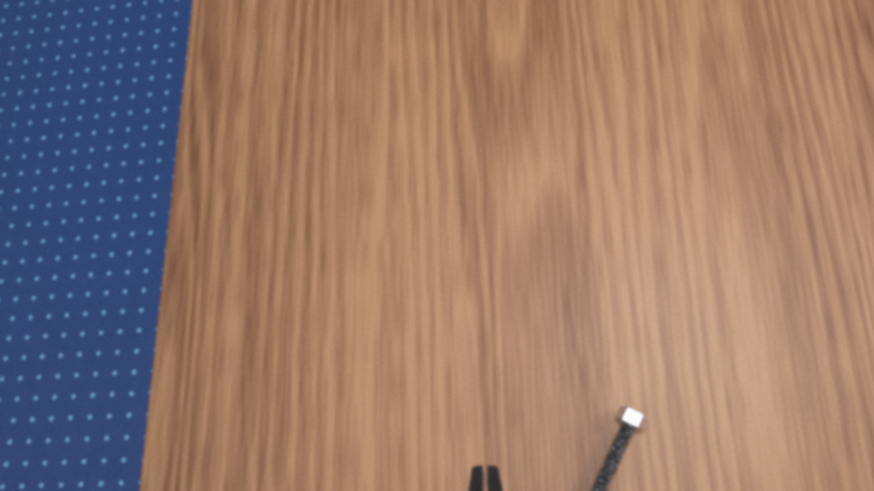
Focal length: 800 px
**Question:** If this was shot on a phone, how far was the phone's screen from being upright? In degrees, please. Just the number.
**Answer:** 70

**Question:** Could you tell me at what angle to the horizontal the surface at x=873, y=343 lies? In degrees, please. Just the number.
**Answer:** 0

